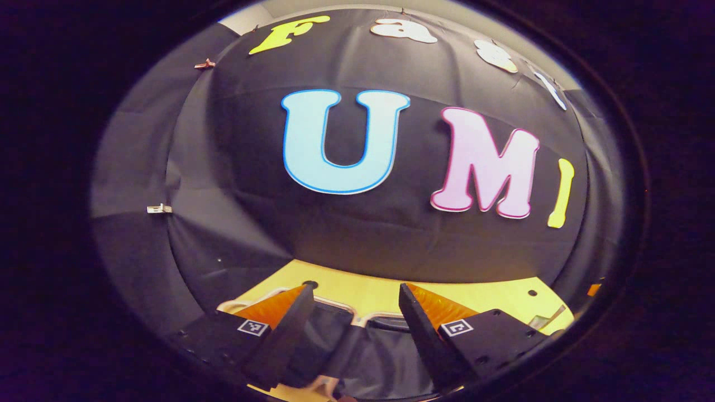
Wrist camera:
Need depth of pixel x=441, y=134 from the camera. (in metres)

About 0.369 metres.

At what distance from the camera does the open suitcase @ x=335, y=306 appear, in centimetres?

The camera is 35.7 centimetres from the open suitcase @ x=335, y=306.

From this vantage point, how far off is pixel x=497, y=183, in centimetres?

Its depth is about 36.7 centimetres.

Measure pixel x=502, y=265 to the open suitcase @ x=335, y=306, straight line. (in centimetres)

The distance is about 57.2 centimetres.

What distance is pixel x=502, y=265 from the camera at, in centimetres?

Pixel x=502, y=265 sits about 43.9 centimetres away.

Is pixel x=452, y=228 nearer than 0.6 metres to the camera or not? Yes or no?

yes

